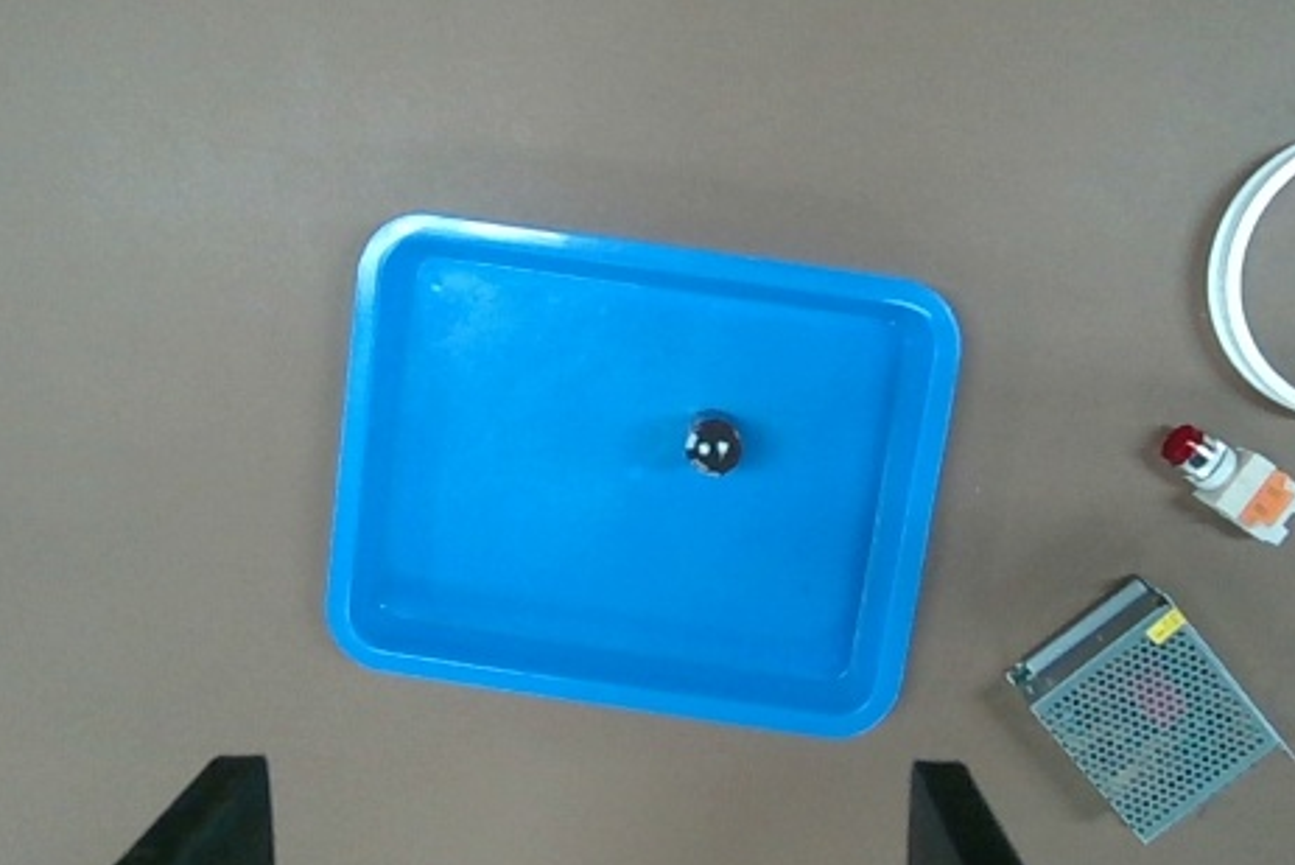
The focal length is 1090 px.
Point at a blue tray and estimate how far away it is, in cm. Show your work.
Location: (532, 538)
Edge pixels: (344, 433), (928, 517)
Apparent size = √((928 - 344)² + (517 - 433)²) = 590 px
Real size ≈ 33.0 cm
Distance from the camera = focal length × real size / apparent size = 1090 × 33.0 / 590 = 61.0 cm
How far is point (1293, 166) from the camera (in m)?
0.578
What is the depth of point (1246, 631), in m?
0.640
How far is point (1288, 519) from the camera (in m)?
0.630
